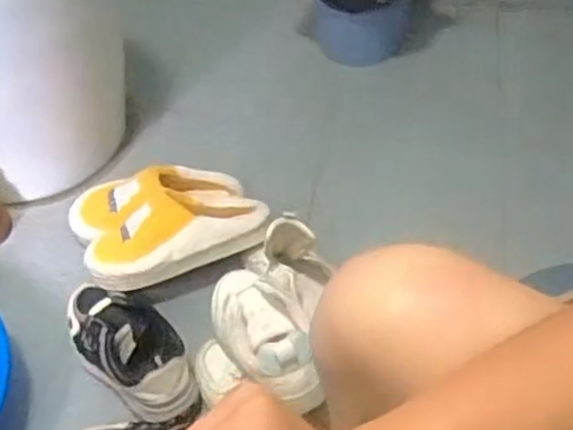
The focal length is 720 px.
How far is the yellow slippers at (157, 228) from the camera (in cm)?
100.9
